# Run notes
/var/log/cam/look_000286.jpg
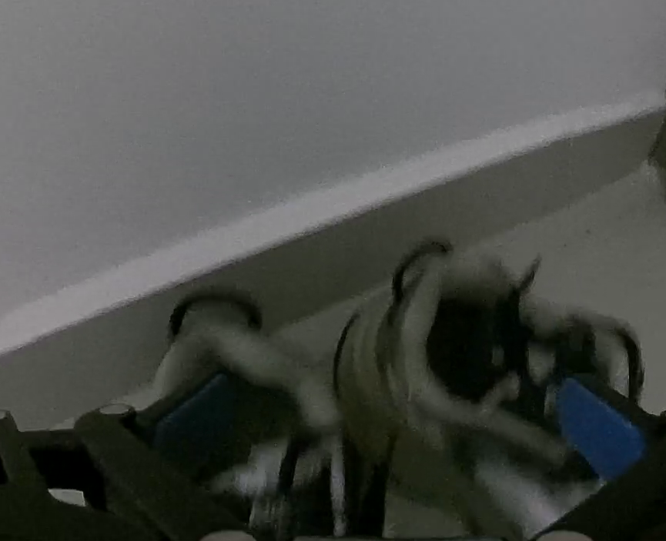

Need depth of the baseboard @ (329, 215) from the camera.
roughly 13.4 in

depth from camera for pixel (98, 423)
roughly 3.5 in

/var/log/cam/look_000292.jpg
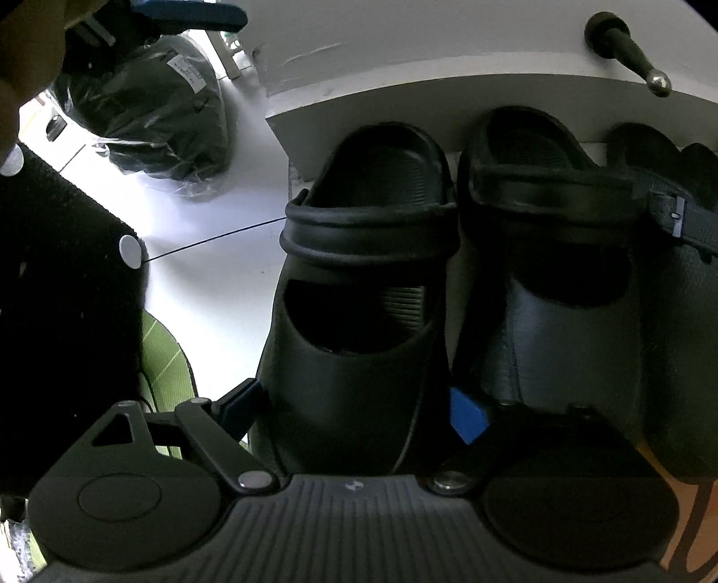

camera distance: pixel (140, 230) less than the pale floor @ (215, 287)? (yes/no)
no

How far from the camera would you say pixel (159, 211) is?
roughly 11.8 in

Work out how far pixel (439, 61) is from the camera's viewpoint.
roughly 6.6 in

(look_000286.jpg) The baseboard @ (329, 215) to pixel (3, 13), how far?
roughly 8.5 in

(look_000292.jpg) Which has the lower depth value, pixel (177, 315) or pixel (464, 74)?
pixel (464, 74)

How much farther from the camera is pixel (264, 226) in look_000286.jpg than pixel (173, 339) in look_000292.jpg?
3.4 in

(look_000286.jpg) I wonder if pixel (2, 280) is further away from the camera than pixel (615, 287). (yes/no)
no

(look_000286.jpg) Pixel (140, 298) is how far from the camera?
roughly 12.2 in

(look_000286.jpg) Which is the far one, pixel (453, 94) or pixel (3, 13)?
pixel (453, 94)

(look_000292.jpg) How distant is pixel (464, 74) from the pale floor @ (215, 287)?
roughly 9.6 in

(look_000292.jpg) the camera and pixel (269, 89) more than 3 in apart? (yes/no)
yes

